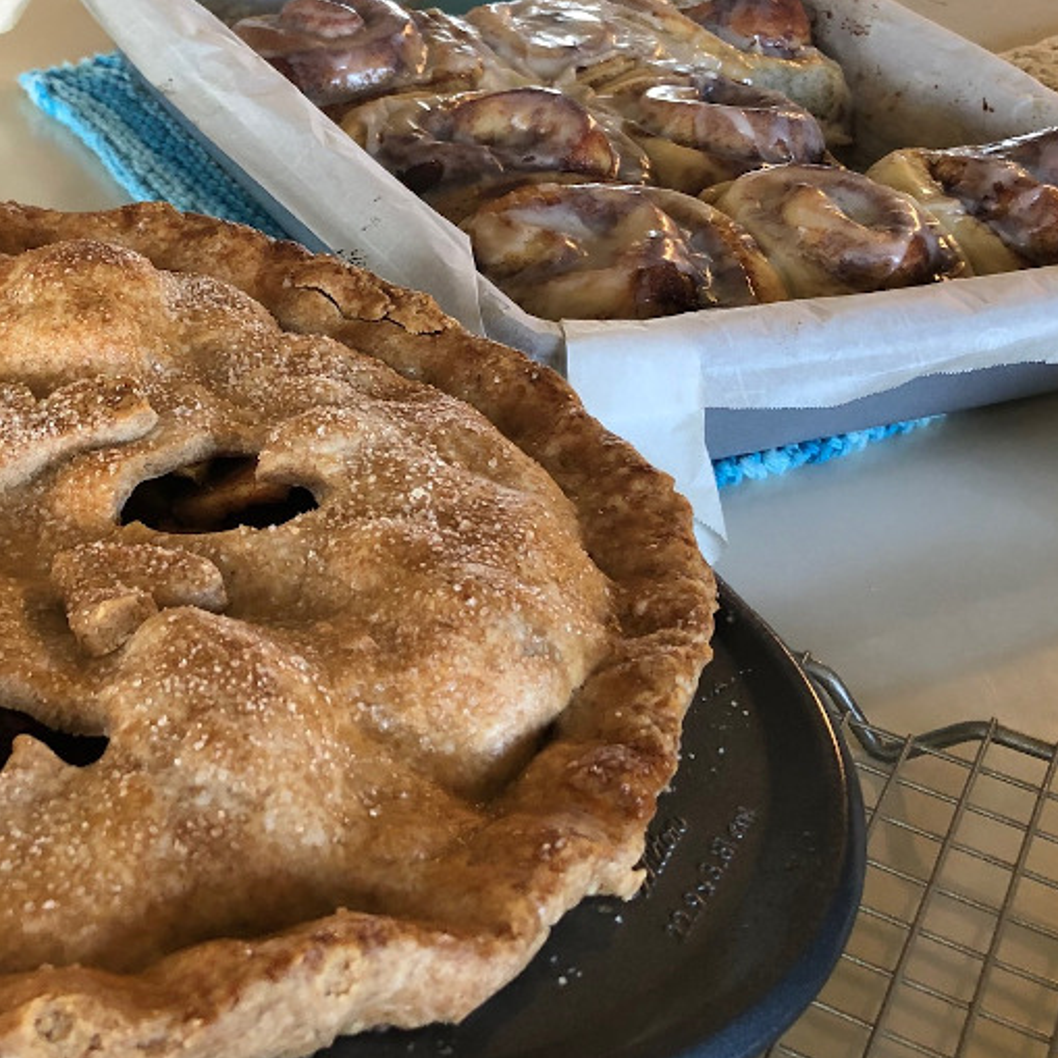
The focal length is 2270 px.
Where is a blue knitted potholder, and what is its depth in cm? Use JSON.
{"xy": [213, 190], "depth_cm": 67.0}
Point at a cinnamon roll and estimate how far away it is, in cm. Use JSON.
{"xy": [614, 252], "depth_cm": 60.3}
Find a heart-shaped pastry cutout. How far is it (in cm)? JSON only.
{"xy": [40, 425], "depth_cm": 47.7}
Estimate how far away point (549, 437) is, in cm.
50.4
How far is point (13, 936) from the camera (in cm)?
39.9
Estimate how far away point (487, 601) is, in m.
0.451
